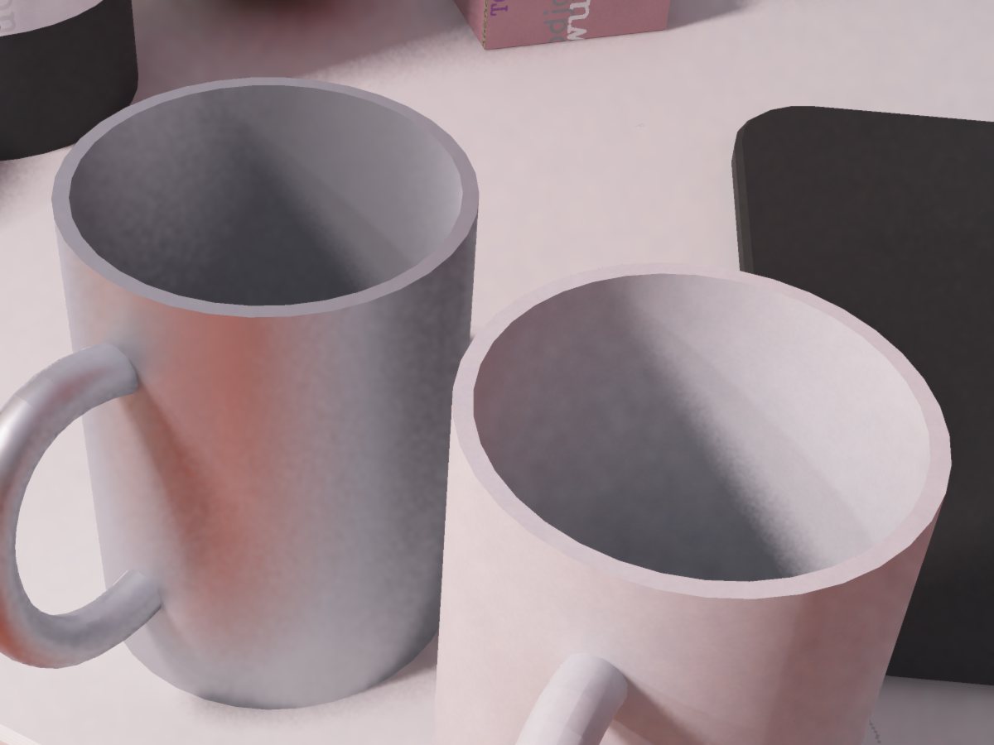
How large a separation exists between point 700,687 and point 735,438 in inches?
2.74

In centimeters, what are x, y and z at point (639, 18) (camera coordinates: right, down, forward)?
(4.8, -11.9, 55.1)

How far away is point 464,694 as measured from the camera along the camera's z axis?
25.5cm

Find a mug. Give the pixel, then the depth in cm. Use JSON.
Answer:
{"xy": [255, 412], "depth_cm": 27.9}

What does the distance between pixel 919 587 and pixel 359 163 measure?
0.494 ft

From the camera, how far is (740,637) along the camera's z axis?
217mm

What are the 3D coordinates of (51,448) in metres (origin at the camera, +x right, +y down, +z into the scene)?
(-0.105, 0.018, 0.386)

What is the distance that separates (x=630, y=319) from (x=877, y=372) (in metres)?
0.041

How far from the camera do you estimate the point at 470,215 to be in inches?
11.47

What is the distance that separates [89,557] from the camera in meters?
0.360

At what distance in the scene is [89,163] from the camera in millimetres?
301

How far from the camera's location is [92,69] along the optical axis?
0.476m

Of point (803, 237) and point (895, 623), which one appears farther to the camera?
point (803, 237)

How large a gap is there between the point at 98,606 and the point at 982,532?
0.194 metres

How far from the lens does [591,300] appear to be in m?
0.264

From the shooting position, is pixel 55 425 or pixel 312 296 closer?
pixel 55 425

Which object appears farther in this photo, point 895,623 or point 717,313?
point 717,313

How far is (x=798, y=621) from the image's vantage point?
21.7 cm
